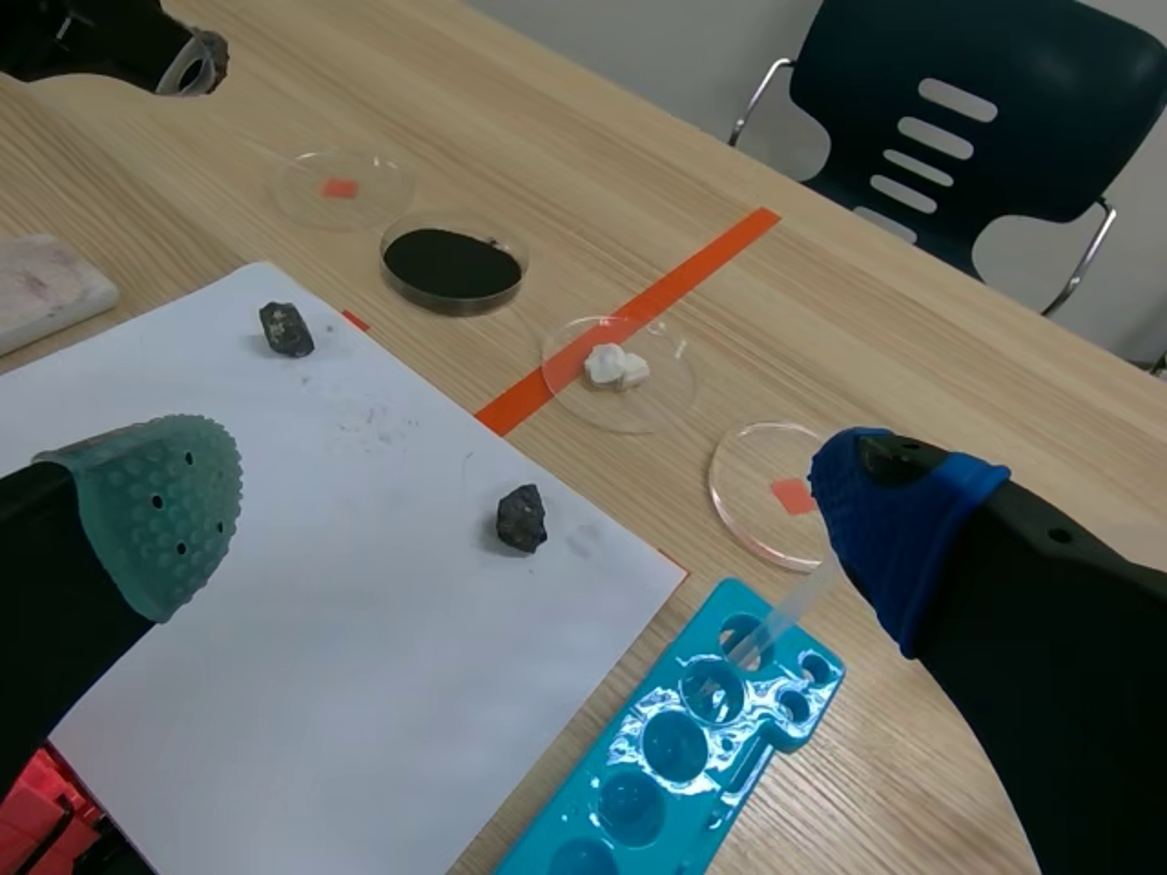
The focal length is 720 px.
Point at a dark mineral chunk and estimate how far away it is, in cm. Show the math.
Location: (520, 511)
Endpoints: (521, 487), (521, 551)
Apparent size = 551 − 487 = 64 px
True size ≈ 2.8 cm
Distance from the camera = focal length × true size ÷ apparent size = 720 × 2.8 ÷ 64 = 31.5 cm
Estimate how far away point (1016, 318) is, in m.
0.518
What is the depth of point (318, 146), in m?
0.486
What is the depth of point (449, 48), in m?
0.613
